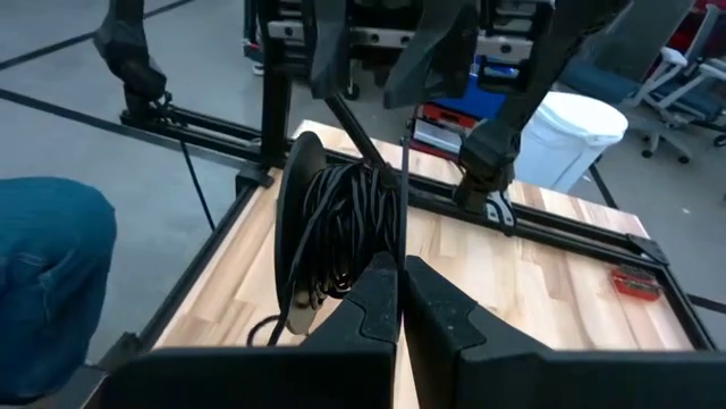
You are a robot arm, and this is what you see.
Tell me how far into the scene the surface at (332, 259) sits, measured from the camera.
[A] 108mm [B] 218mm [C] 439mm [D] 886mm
[A] 108mm
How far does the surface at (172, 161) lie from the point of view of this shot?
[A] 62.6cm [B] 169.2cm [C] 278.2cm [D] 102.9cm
[B] 169.2cm
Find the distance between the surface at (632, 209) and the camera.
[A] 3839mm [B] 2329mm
[B] 2329mm
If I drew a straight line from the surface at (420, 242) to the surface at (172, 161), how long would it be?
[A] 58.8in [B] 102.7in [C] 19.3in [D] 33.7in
[A] 58.8in
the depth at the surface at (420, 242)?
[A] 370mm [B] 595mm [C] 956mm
[B] 595mm
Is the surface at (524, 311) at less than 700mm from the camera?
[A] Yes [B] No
[A] Yes
